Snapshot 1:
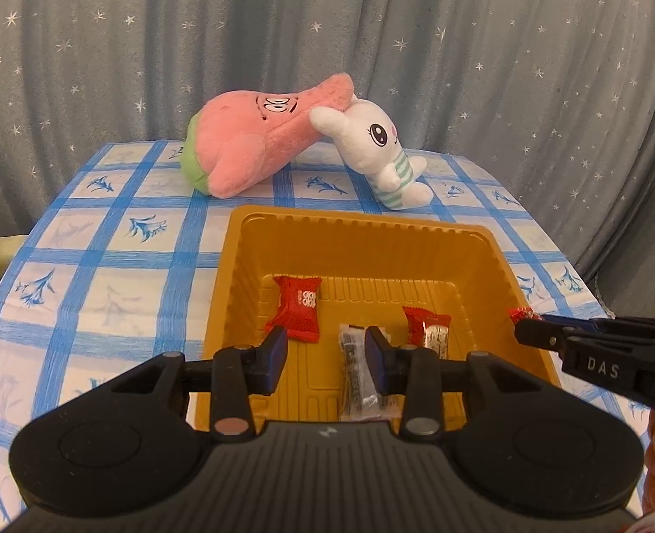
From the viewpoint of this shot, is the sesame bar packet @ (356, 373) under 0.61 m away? Yes
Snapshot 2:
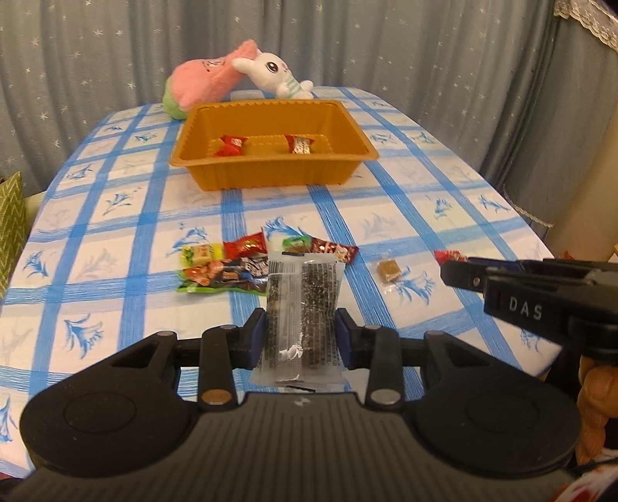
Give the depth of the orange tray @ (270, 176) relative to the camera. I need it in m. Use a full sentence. From the viewpoint of this photo, the orange tray @ (270, 176) is 0.382 m away.
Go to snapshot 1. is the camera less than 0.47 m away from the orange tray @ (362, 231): Yes
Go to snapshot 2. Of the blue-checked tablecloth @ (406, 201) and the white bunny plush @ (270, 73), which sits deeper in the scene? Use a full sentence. In terms of distance to the camera, between the blue-checked tablecloth @ (406, 201) and the white bunny plush @ (270, 73) the larger belongs to the white bunny plush.
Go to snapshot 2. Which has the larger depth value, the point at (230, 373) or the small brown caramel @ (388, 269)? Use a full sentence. Comparing the small brown caramel @ (388, 269) and the point at (230, 373), the more distant object is the small brown caramel @ (388, 269).
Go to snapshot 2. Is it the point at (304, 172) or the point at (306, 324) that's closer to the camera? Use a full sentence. Between the point at (306, 324) and the point at (304, 172), the nearer to the camera turns out to be the point at (306, 324).
